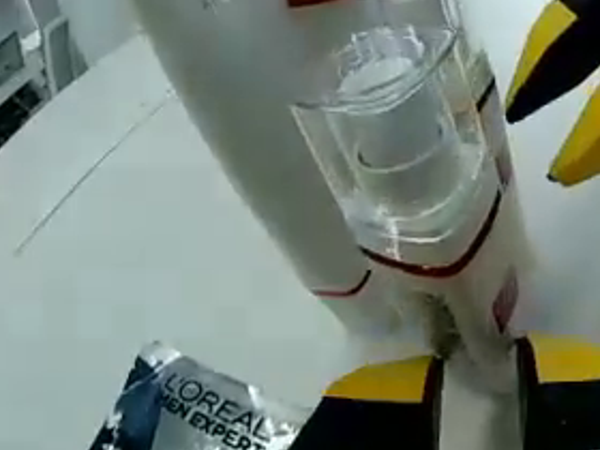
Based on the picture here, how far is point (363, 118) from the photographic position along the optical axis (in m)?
0.071

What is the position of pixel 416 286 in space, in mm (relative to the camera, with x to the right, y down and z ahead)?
(24, 13, 95)

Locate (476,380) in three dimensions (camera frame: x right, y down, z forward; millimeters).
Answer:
(59, 59, 150)

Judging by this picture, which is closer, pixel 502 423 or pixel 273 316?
pixel 502 423

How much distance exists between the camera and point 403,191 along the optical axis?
3.07 inches

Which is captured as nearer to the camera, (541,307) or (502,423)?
(502,423)

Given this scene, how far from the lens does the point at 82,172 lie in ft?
1.554

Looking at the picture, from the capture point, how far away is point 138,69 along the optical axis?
0.719 meters

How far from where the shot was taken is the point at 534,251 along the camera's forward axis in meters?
0.173

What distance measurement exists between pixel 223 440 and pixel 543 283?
0.146 metres

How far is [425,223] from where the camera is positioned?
0.266ft

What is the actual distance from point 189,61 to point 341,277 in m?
0.087

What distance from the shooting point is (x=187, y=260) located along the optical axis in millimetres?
277

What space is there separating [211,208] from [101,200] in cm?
15.7

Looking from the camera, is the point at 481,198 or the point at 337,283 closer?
the point at 481,198

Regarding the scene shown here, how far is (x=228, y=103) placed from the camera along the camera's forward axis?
0.363ft

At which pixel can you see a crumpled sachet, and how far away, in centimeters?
(155,444), 18.5 centimeters

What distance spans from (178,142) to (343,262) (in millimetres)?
298
